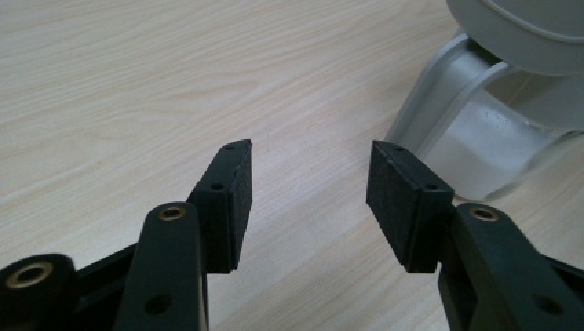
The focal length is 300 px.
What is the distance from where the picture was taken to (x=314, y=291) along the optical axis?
0.475ft

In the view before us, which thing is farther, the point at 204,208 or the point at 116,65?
the point at 116,65

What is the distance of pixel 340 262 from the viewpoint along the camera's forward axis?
0.154 meters

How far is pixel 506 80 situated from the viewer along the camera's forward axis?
0.397 ft

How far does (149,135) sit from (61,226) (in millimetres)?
70

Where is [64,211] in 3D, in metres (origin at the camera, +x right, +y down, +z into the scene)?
(-0.123, 0.025, 0.161)

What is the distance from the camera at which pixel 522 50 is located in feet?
0.327

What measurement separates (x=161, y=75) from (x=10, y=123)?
10.0 centimetres

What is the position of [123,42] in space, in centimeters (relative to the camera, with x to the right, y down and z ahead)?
(-14.2, -10.4, 25.0)

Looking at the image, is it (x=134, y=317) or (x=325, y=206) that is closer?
(x=134, y=317)

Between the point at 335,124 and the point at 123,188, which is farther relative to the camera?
the point at 335,124

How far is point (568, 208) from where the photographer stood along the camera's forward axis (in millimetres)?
181

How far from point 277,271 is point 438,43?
256mm

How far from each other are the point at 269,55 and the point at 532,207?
214 mm

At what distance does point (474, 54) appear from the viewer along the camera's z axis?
0.383 feet

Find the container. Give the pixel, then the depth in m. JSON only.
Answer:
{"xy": [484, 145], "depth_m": 0.152}

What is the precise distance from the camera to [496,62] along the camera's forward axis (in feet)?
0.370

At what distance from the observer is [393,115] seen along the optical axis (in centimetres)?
21.9
